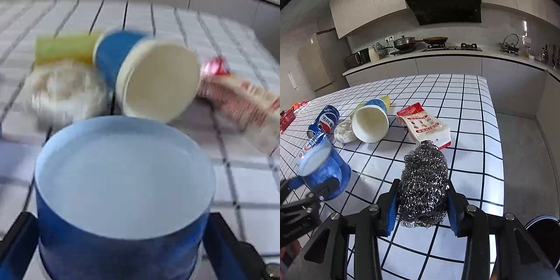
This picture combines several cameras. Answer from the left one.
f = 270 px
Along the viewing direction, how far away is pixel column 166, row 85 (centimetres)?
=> The depth is 19.8 centimetres.
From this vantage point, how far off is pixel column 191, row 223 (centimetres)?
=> The camera is 8.7 centimetres from pixel column 191, row 223.
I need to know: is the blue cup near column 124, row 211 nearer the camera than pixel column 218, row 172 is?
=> yes
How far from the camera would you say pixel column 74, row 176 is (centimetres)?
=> Somewhere near 9.6 centimetres.
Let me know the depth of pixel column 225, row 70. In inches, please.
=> Roughly 9.5 inches from the viewpoint.
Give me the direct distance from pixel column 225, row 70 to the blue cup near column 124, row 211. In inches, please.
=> They're about 7.8 inches apart.
